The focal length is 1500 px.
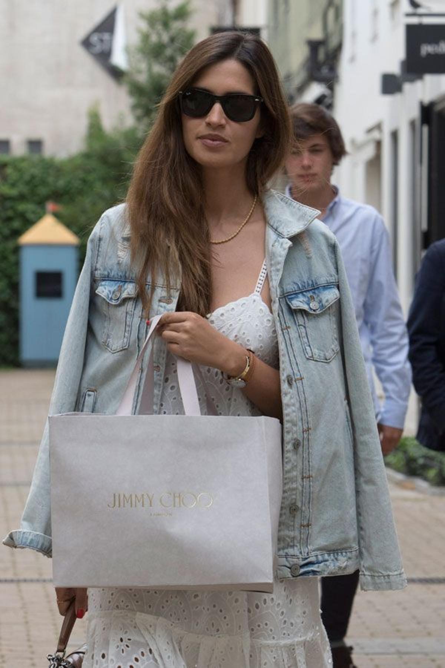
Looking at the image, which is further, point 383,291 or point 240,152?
point 383,291

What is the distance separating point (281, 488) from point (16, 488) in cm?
860

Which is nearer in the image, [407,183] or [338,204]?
[338,204]

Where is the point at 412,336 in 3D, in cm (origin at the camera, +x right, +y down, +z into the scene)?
(65, 1, 508)

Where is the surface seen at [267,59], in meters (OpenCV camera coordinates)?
(0.10, -0.60, 3.28)

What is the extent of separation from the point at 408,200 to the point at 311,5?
29.1 feet

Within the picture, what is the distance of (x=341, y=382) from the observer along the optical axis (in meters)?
3.23

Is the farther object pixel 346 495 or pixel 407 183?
pixel 407 183

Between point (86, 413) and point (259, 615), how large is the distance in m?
0.57

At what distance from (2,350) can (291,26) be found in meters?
9.27

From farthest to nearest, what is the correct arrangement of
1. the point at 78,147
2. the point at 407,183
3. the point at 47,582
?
the point at 78,147 > the point at 407,183 > the point at 47,582

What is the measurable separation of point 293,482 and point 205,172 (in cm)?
73

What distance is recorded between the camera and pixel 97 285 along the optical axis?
126 inches

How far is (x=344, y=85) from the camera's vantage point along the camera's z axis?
21.2 meters

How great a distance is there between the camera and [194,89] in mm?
3201

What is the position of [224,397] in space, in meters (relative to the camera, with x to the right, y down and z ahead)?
(0.01, 0.13, 3.18)

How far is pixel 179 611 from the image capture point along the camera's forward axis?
3.06 meters

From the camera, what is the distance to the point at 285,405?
10.1ft

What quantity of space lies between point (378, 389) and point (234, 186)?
1399 cm

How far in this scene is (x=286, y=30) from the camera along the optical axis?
2794 centimetres

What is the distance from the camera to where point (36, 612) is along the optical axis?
682 cm

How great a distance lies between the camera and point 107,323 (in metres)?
3.18

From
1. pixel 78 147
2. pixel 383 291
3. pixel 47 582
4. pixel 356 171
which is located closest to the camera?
pixel 383 291
